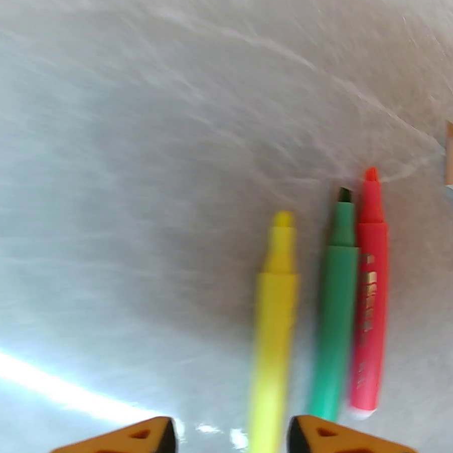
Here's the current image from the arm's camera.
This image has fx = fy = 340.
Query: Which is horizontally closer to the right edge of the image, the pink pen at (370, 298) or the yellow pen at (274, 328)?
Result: the pink pen
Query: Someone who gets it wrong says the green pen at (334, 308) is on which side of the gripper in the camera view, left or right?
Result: left
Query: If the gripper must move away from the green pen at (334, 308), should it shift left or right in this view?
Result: left
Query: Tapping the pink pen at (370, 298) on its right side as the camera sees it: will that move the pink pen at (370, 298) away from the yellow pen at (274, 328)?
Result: no
